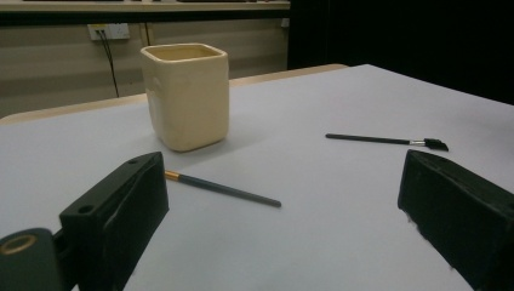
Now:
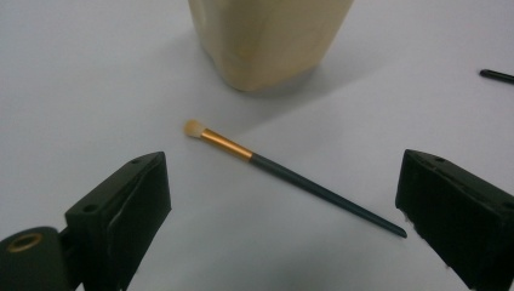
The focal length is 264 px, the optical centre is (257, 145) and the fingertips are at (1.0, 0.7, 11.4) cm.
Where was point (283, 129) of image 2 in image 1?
[203, 166]
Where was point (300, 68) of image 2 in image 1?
[211, 136]
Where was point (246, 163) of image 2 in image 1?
[175, 181]
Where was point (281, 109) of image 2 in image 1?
[203, 158]
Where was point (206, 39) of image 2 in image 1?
[157, 126]
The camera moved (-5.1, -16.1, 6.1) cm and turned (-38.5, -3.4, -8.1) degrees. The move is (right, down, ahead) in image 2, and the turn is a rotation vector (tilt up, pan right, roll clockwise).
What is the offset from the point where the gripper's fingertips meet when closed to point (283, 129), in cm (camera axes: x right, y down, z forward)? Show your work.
In image 1: (203, 166)
Lens distortion: small
With the camera's turn undone = (203, 166) rotated by (38.5, 3.4, 8.1) degrees = (222, -40)
Parallax in y = -40 − 129 = -169 px
Pixels from centre = -40 − 145 = -185 px
Depth = (focal length × move down − pixels from centre × move ahead) ÷ parallax = (264 × (-16.1) − (-185) × 6.1) ÷ (-169) = (-4250.4 − (-1128.5)) ÷ (-169) = -3121.9 ÷ (-169) = 18.5 cm
Right of the camera = (x − centre x) × depth ÷ focal length = (283 − 257) × 18.5 ÷ 264 = 1.8 cm
Down from the camera = (y − centre y) × depth ÷ focal length = (129 − 145) × 18.5 ÷ 264 = -1.1 cm
From the fingertips = (right, down, depth) − fingertips = (1.8, -1.1, 18.5) − (1.0, 0.7, 11.4) = (0.8, -1.8, 7.1) cm
Would the fingertips close on that exact spot? no
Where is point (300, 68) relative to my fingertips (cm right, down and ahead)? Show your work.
In image 1: (211, 136)
Lens distortion: small
With the camera's turn undone = (211, 136) rotated by (38.5, 3.4, 8.1) degrees = (233, -87)
Parallax in y = -87 − 68 = -155 px
Pixels from centre = -87 − 145 = -232 px
Depth = (focal length × move down − pixels from centre × move ahead) ÷ parallax = (264 × (-16.1) − (-232) × 6.1) ÷ (-155) = (-4250.4 − (-1415.2)) ÷ (-155) = -2835.2 ÷ (-155) = 18.3 cm
Right of the camera = (x − centre x) × depth ÷ focal length = (300 − 257) × 18.3 ÷ 264 = 3.0 cm
Down from the camera = (y − centre y) × depth ÷ focal length = (68 − 145) × 18.3 ÷ 264 = -5.3 cm
From the fingertips = (right, down, depth) − fingertips = (3.0, -5.3, 18.3) − (1.0, 0.7, 11.4) = (2.0, -6.0, 6.9) cm
Would the fingertips close on that exact spot? no
